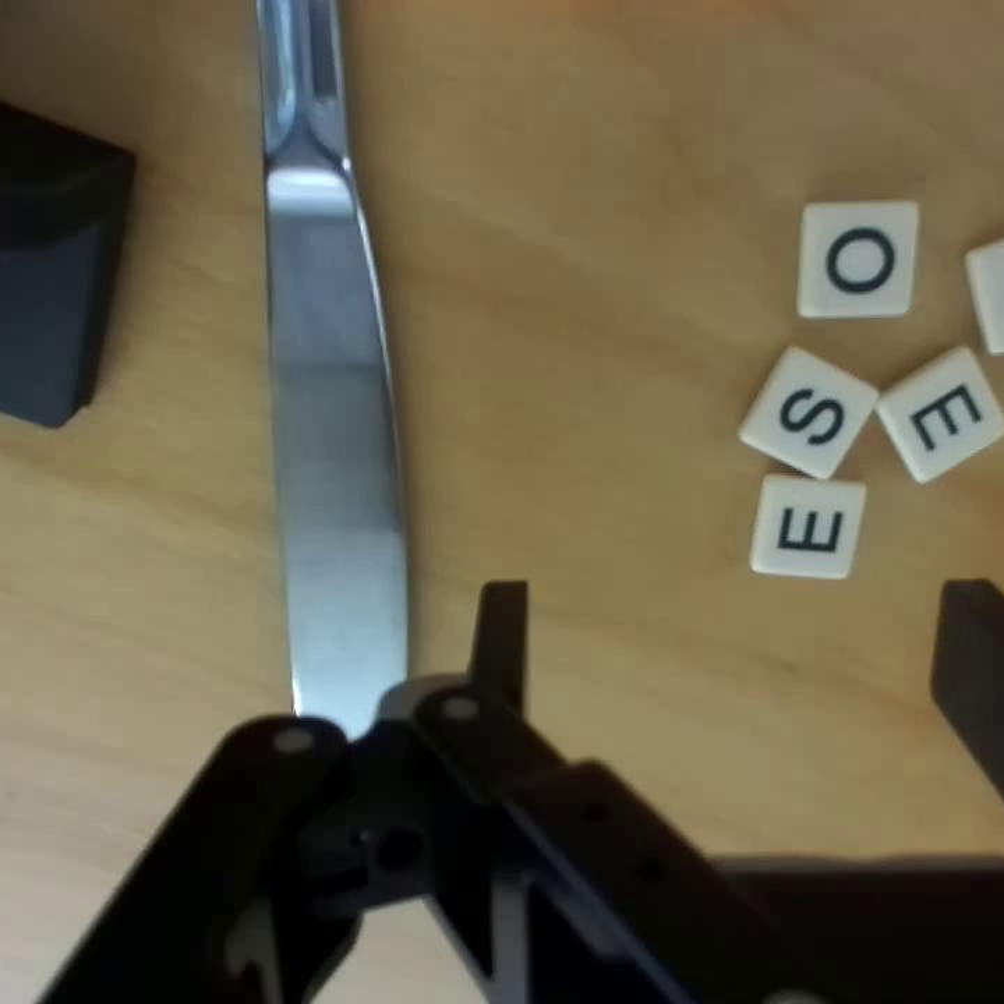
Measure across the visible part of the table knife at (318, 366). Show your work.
True size ≈ 2.0 cm
Edges: (269, 371), (389, 360)
Size in pixels = √((389 - 269)² + (371 - 360)²) = 121 px
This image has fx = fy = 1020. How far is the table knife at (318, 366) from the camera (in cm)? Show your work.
Depth = focal length × true size / size in pixels = 1020 × 2.0 / 121 = 16.9 cm
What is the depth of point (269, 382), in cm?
17.1
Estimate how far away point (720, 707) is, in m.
0.201
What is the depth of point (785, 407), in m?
0.178
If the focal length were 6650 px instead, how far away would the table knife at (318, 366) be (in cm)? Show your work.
Depth = focal length × true size / size in pixels = 6650 × 2.0 / 121 = 109.9 cm
